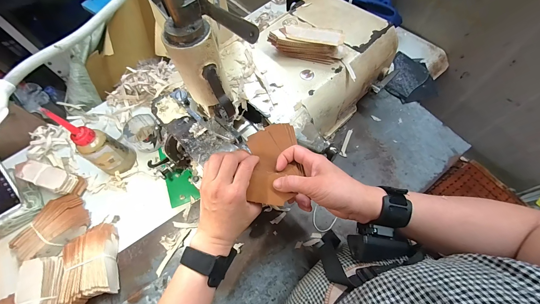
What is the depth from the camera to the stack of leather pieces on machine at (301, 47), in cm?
41.9
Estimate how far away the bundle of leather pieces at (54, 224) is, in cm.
42.7
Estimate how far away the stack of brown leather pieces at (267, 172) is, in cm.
33.9
